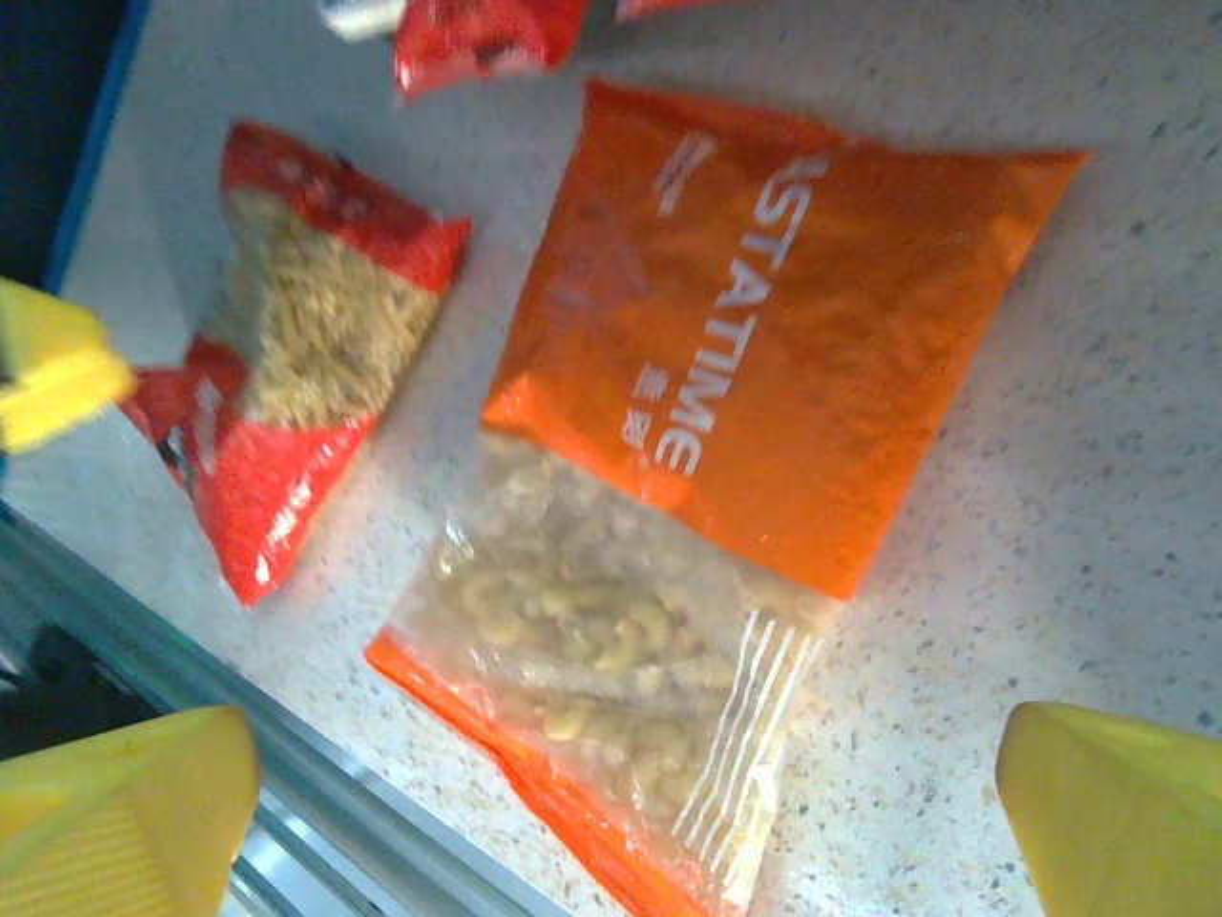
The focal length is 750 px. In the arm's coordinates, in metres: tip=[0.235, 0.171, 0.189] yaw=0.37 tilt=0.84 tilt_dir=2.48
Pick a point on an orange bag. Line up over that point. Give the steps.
Orange bag: pixel (760, 295)
Where the gripper would land: (894, 677)
Offset right in the picture: about -0.018 m
Offset up in the picture: about 0.116 m
Picture right, in the arm's axes = (cos(yaw), sin(yaw)) = (cos(0.37), sin(0.37)) = (0.932, 0.362)
Picture up, in the arm's axes = (-sin(yaw), cos(yaw)) = (-0.362, 0.932)
Move = offset right * picture right + offset up * picture up = -0.018 * (0.932, 0.362) + 0.116 * (-0.362, 0.932) = (-0.059, 0.102) m
Target = tip + move = (0.235, 0.171) + (-0.059, 0.102) = (0.176, 0.273) m
Length of the move = sqrt((-0.059)^2 + 0.102^2) = 0.118 m
Lined up before the move (within 0.02 m)? 0.118 >= 0.02, so no
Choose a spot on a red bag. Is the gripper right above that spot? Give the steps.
Red bag: pixel (451, 42)
Where the gripper would land: (894, 677)
Offset right in the picture: about -0.118 m
Offset up in the picture: about 0.229 m
Picture right, in the arm's axes = (cos(yaw), sin(yaw)) = (cos(0.37), sin(0.37)) = (0.932, 0.362)
Picture up, in the arm's axes = (-sin(yaw), cos(yaw)) = (-0.362, 0.932)
Move = offset right * picture right + offset up * picture up = -0.118 * (0.932, 0.362) + 0.229 * (-0.362, 0.932) = (-0.193, 0.171) m
Target = tip + move = (0.235, 0.171) + (-0.193, 0.171) = (0.042, 0.342) m
Length of the move = sqrt((-0.193)^2 + 0.171^2) = 0.258 m
Lined up (within 0.02 m)? 0.258 >= 0.02, so no
